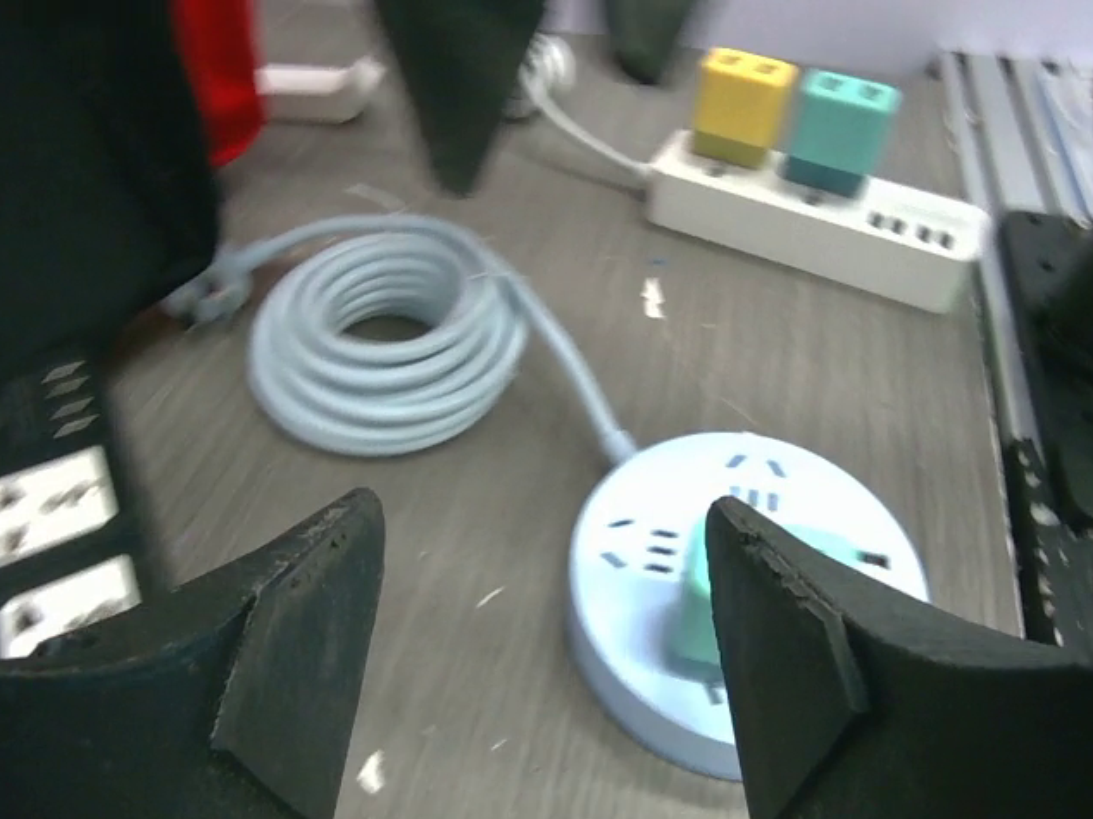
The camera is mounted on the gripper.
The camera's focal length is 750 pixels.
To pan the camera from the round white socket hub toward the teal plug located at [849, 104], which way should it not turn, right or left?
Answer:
Left.
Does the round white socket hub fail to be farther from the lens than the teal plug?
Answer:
Yes.
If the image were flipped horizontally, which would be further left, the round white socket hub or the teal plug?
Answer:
The teal plug.
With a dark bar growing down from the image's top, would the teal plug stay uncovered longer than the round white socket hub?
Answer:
No.
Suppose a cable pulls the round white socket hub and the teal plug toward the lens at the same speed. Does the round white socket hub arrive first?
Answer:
Yes.
